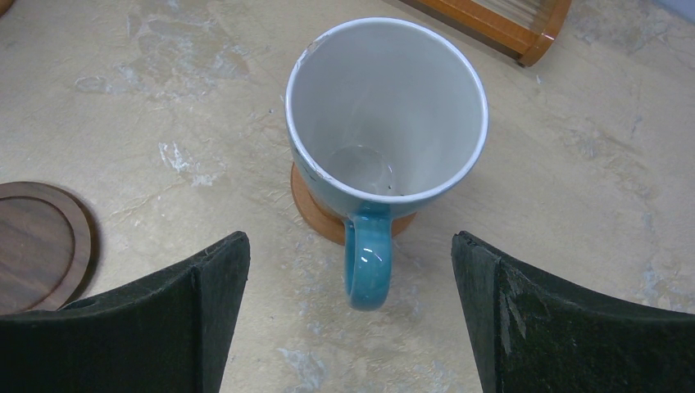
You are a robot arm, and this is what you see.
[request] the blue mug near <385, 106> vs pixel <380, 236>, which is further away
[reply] The blue mug near <385, 106>.
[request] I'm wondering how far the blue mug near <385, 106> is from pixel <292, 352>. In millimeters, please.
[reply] That's roughly 153 mm.
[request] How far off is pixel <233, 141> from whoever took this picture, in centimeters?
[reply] Its depth is about 24.3 cm.
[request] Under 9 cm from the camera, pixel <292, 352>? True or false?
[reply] False
